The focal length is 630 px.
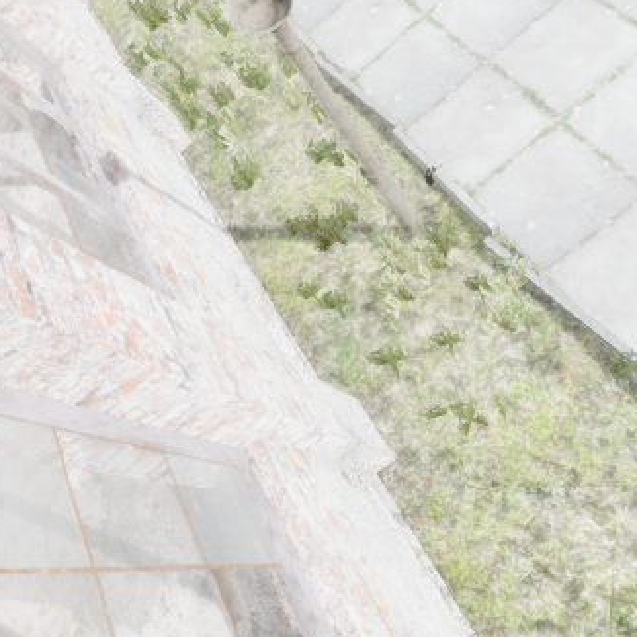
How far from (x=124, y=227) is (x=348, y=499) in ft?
7.97

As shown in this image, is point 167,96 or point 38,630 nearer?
point 38,630

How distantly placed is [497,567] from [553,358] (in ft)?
5.15

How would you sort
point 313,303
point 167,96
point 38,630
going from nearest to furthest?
point 38,630 < point 313,303 < point 167,96

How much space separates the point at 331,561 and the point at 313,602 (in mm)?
242

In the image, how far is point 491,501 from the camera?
4787mm

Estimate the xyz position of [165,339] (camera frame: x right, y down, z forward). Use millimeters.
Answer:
(-715, 89, 2837)

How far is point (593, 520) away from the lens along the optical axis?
177 inches

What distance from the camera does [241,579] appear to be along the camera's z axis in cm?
413

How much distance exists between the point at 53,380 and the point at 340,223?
402 centimetres

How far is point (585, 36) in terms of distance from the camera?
5.59m

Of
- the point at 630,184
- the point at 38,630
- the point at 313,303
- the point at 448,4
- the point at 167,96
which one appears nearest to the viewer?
the point at 38,630

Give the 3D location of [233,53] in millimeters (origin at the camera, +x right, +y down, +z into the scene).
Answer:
(-1076, -3305, 7553)

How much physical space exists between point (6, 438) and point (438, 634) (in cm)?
286

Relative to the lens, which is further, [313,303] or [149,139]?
[149,139]

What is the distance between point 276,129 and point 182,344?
448 cm

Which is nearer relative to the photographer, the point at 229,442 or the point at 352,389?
the point at 229,442

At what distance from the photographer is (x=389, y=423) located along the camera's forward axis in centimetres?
529

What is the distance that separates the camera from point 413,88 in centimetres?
622

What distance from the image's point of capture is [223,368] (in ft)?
10.6

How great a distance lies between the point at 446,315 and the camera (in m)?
5.36

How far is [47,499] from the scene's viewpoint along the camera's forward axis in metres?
5.04

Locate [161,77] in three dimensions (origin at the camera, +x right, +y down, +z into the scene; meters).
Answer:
(-2.05, -3.13, 7.78)
